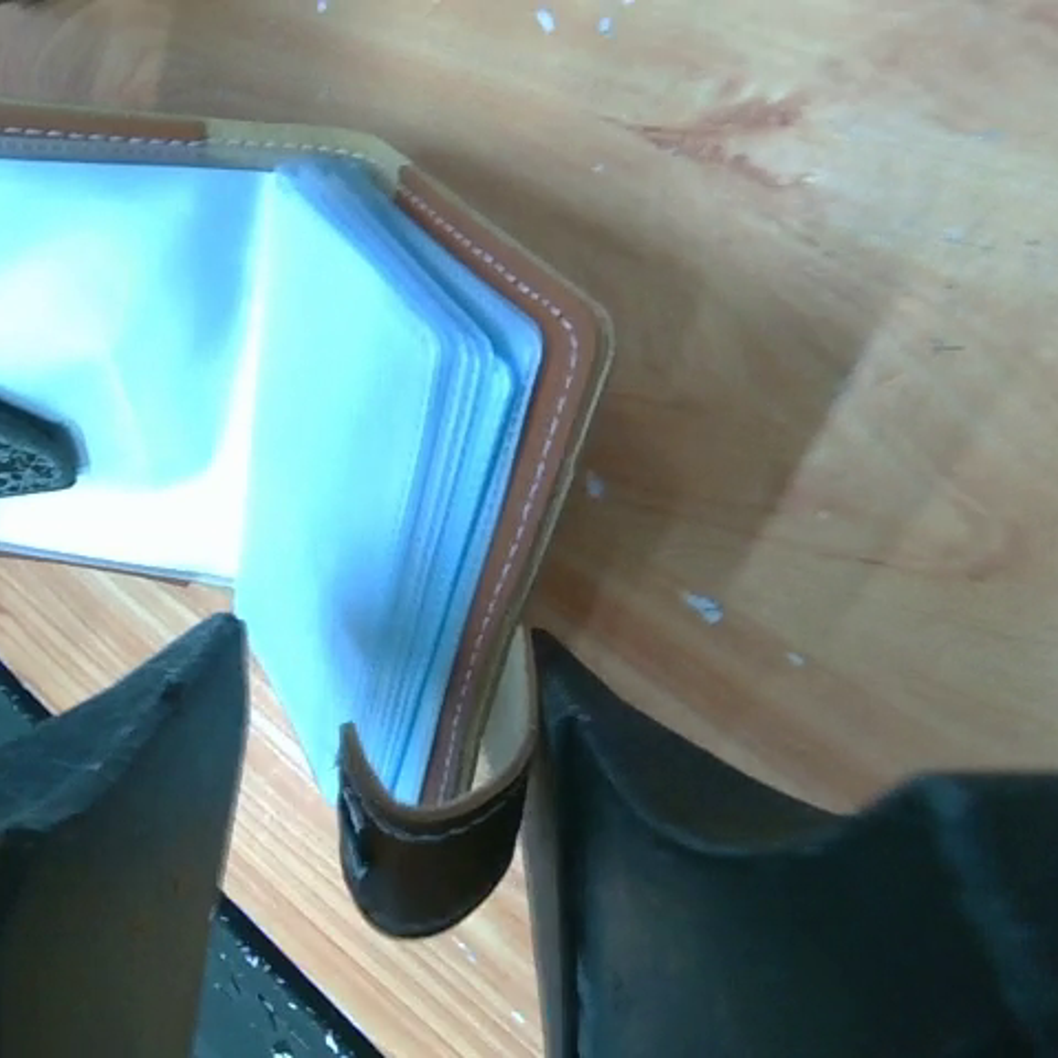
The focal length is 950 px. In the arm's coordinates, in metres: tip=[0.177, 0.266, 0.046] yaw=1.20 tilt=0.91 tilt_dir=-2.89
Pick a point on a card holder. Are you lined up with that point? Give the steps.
Card holder: pixel (179, 170)
Spot straight below the gripper: (375, 638)
Error right in the image ≈ -0.026 m
Error up in the image ≈ 0.072 m
Image right, in the arm's axes = (cos(yaw), sin(yaw)) = (cos(1.20), sin(1.20)) = (0.362, 0.932)
Image up, in the arm's axes = (-sin(yaw), cos(yaw)) = (-0.932, 0.362)
Move = error right × image right + error up × image up = -0.026 × (0.362, 0.932) + 0.072 × (-0.932, 0.362) = (-0.077, 0.002) m
Target = tip + move = (0.177, 0.266) + (-0.077, 0.002) = (0.100, 0.268) m
Length of the move = √((-0.077)² + 0.002²) = 0.077 m
Lined up (within 0.02 m)? 0.077 ≥ 0.02, so no
